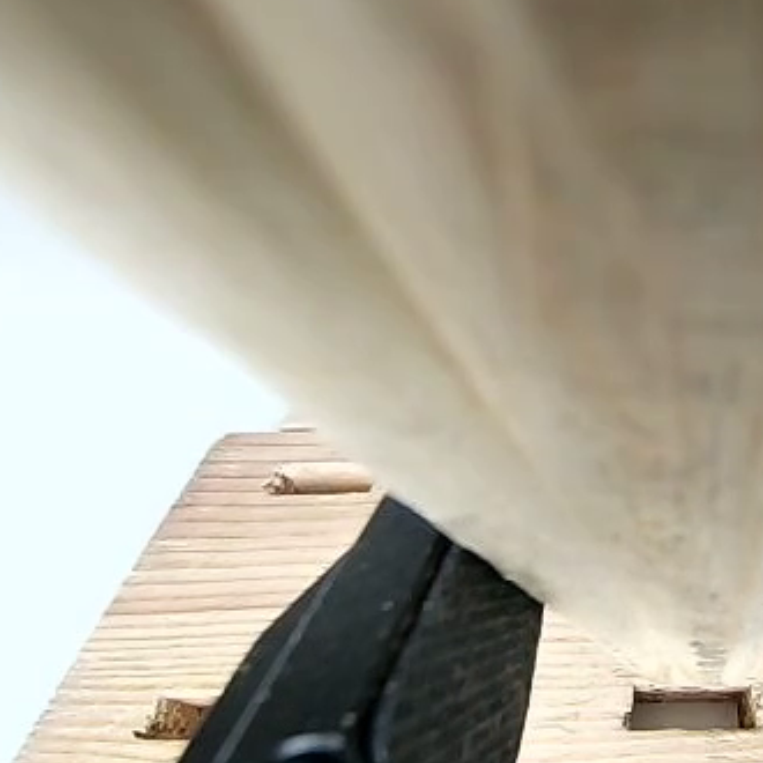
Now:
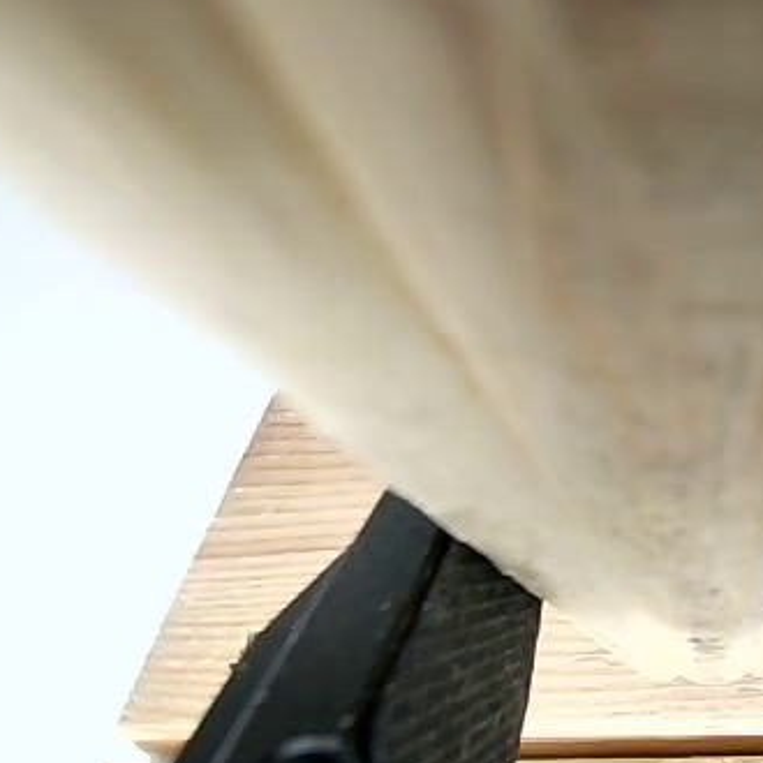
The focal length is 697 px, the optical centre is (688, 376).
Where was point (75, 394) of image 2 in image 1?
[22, 494]
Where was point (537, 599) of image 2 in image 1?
on the gripper
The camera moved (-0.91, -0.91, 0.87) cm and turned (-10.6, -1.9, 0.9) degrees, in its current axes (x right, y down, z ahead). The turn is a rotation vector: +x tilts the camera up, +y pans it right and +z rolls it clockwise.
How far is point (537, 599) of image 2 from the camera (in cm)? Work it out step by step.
Same point in image 1: it moves with the camera, so can't triangulate
Depth by eye ≈ 8.1 cm
